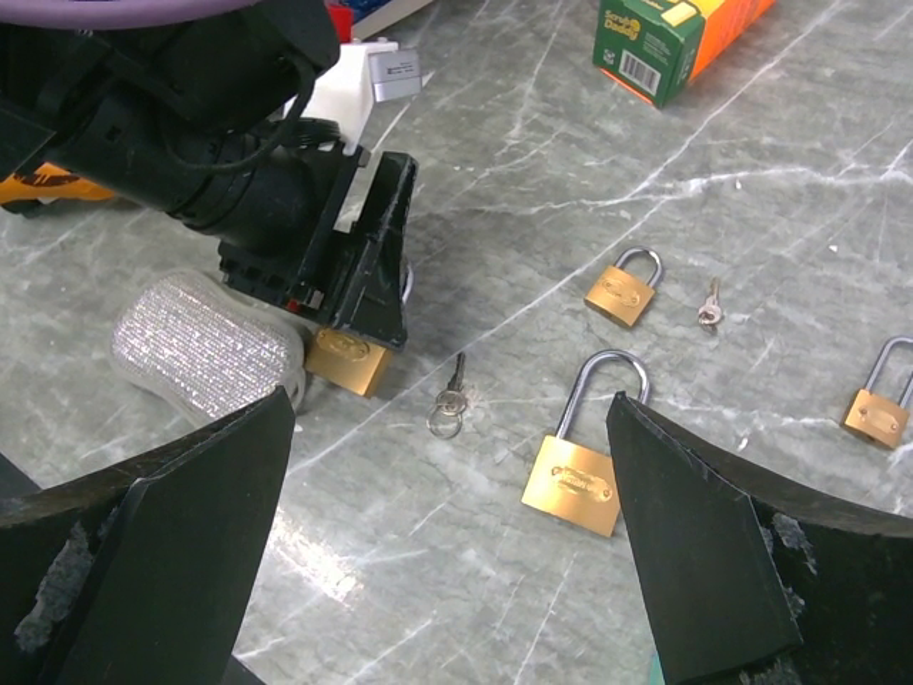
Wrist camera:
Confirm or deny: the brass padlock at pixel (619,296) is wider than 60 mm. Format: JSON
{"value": false}
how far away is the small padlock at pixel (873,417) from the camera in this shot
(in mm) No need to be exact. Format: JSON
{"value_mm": 335}
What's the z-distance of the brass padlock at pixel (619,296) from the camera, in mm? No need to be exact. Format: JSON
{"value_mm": 375}
